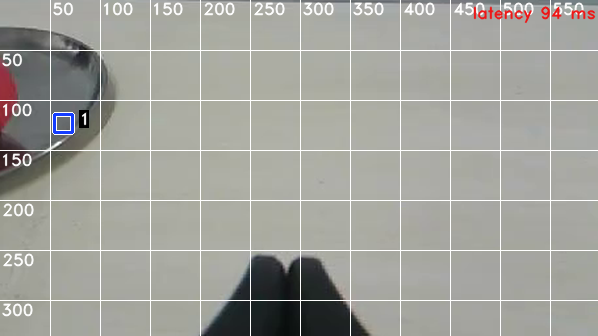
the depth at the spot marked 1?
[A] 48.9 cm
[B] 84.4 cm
[A] 48.9 cm
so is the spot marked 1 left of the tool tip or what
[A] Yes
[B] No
[A] Yes
